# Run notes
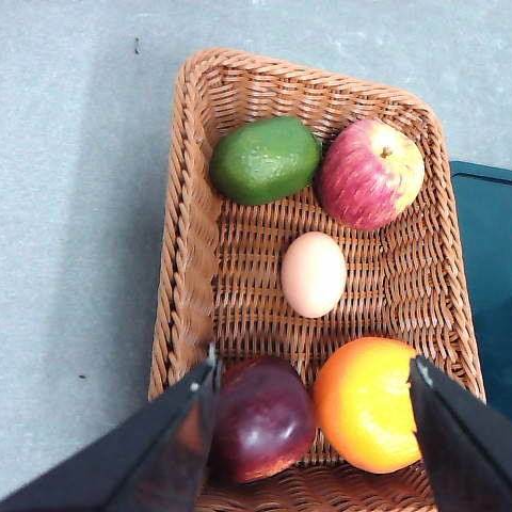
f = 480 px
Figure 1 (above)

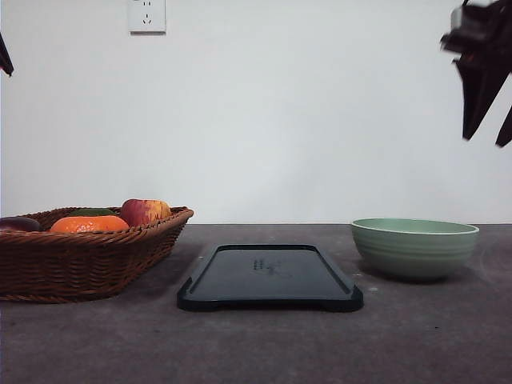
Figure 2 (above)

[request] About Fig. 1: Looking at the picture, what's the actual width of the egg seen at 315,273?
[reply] Around 42 mm across.
